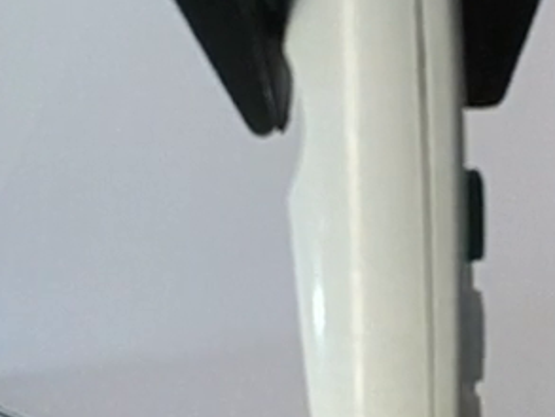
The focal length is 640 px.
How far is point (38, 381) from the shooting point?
873mm

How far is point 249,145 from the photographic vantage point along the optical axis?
0.683 metres

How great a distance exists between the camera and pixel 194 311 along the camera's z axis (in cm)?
76.6

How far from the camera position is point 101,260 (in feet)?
2.557

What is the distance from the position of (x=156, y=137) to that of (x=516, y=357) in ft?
1.540

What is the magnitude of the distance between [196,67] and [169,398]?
43.1cm

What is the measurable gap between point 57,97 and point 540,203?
0.558 meters

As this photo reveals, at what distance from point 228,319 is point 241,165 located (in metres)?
0.190

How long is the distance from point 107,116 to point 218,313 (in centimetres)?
26.3

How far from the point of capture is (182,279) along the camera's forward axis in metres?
0.756

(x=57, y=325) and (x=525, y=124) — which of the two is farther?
(x=57, y=325)

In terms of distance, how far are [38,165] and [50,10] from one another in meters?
0.189

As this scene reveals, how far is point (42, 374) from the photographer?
86.6cm

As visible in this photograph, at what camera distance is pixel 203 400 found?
0.805 metres

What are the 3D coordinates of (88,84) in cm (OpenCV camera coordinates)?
(-22.2, -13.8, 71.2)

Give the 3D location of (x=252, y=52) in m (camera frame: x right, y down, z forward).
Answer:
(-0.003, -0.017, 0.070)

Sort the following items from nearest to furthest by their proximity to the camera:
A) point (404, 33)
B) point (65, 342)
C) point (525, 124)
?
point (404, 33)
point (525, 124)
point (65, 342)

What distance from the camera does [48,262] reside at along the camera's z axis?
31.62 inches

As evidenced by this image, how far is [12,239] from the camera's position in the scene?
81.0 cm

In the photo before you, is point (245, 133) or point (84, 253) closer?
point (245, 133)

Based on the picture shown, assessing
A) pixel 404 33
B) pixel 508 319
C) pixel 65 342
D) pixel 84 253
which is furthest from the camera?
pixel 65 342

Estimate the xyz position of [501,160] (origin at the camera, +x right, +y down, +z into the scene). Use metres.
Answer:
(0.222, -0.046, 0.606)

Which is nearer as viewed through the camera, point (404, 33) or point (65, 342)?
point (404, 33)
